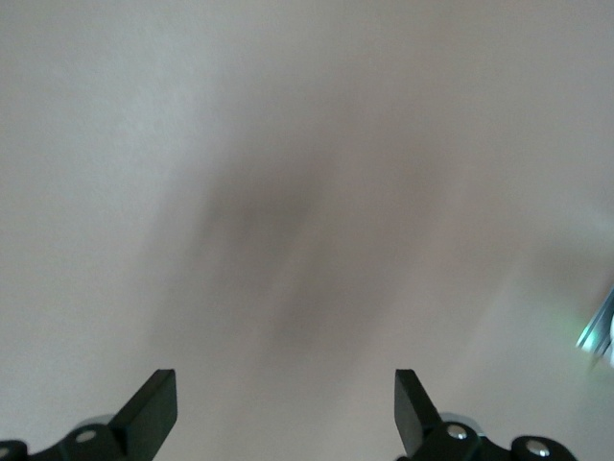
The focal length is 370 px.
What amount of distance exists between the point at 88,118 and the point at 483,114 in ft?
1.286

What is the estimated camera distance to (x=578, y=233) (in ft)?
1.623

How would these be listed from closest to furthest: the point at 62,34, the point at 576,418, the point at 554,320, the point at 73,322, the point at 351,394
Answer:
the point at 62,34 → the point at 73,322 → the point at 351,394 → the point at 554,320 → the point at 576,418

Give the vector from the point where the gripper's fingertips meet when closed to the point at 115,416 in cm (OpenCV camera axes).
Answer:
(-5.1, -0.5, -4.8)

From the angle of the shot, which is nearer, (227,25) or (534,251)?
(227,25)

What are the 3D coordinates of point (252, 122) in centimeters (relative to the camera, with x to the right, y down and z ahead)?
(-5.3, -10.4, 34.4)

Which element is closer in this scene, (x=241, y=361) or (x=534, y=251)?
(x=241, y=361)

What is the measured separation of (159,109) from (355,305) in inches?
11.13

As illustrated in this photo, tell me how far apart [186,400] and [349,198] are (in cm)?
27.7

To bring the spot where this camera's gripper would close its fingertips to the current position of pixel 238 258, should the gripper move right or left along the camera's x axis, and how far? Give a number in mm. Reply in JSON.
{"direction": "left", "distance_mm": 61}

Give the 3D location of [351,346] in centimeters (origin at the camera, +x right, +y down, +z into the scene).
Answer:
(4.9, 13.1, 43.8)

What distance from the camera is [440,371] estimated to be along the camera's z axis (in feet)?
1.596

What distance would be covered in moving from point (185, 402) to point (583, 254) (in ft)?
1.783

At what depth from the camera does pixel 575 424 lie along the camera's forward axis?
572 millimetres

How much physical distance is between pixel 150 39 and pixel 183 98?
0.167 ft

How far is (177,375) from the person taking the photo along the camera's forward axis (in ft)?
1.266

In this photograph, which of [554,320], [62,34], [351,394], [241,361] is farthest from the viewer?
[554,320]

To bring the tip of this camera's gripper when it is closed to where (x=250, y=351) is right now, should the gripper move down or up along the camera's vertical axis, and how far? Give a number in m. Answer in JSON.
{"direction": "down", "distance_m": 0.064}

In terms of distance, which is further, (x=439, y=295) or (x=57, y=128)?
(x=439, y=295)

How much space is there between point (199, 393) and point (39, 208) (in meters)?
0.237

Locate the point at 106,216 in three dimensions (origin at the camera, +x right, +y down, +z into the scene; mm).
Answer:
(-182, -16, 329)

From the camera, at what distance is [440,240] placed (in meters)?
0.436

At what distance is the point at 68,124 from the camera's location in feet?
0.997

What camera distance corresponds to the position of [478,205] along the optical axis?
438mm

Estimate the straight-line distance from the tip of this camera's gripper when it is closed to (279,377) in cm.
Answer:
27.7

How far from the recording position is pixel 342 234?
39.9 cm

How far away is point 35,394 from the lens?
13.80 inches
